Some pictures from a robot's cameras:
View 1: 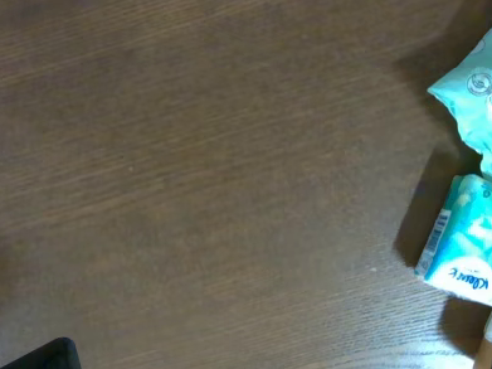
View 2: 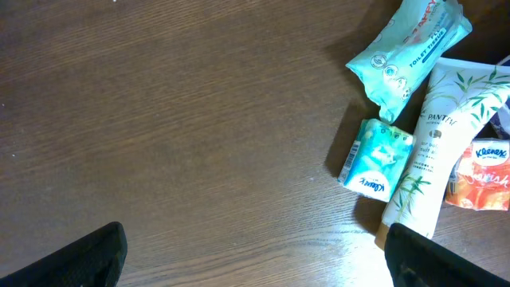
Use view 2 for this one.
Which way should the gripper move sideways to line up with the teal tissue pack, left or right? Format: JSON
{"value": "right"}

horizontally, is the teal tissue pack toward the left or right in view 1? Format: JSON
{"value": "right"}

